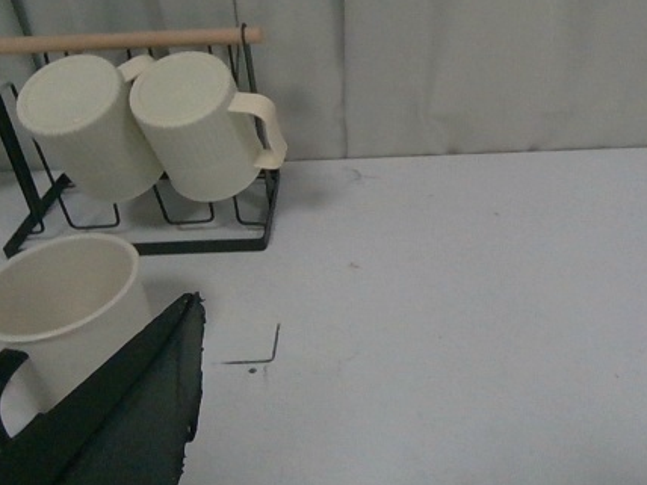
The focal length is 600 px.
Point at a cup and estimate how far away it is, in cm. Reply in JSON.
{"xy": [191, 112], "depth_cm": 41.9}
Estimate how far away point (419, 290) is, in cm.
47.6
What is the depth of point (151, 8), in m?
0.543
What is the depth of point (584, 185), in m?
0.598
